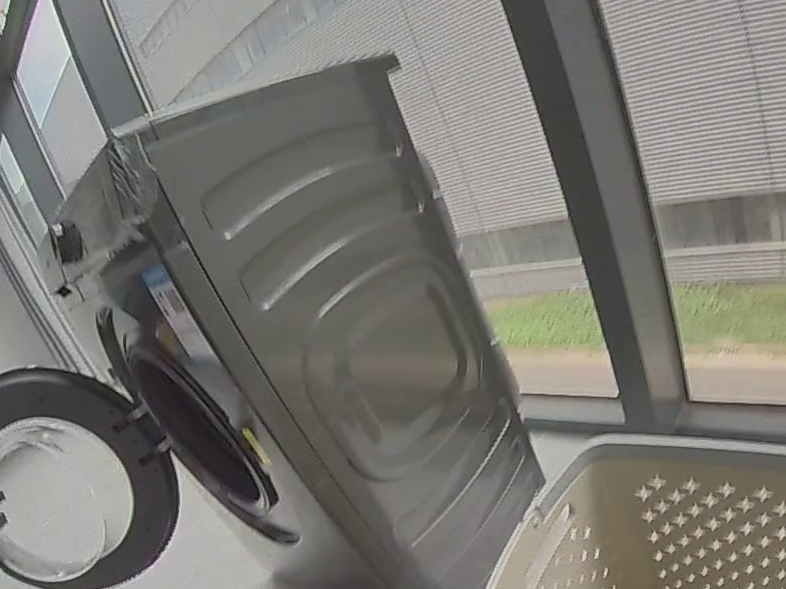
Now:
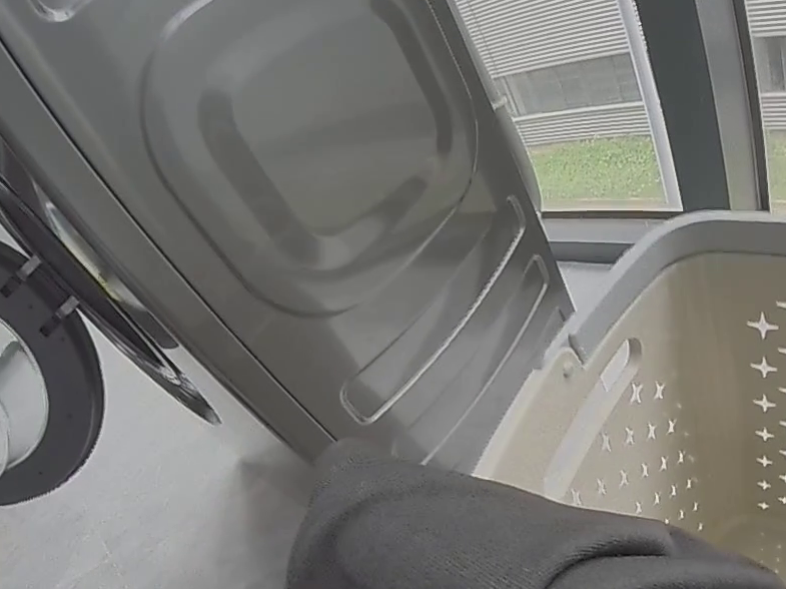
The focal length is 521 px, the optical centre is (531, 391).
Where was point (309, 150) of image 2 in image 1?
[388, 383]
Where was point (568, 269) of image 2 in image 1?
[538, 440]
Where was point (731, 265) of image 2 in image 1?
[621, 463]
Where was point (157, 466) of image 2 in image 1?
[191, 575]
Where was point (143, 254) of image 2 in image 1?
[302, 445]
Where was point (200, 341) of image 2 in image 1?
[326, 498]
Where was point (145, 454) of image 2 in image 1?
[182, 564]
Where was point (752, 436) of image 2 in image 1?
[651, 558]
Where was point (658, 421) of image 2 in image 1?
[588, 550]
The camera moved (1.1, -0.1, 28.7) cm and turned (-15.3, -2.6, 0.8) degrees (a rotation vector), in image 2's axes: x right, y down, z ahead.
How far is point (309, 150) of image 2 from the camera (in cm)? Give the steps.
In image 1: (388, 383)
Lens distortion: too large to triangulate
Estimated depth ≈ 35.2 cm
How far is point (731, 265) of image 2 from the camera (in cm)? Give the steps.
In image 1: (621, 463)
Lens distortion: too large to triangulate
Estimated depth ≈ 30.5 cm
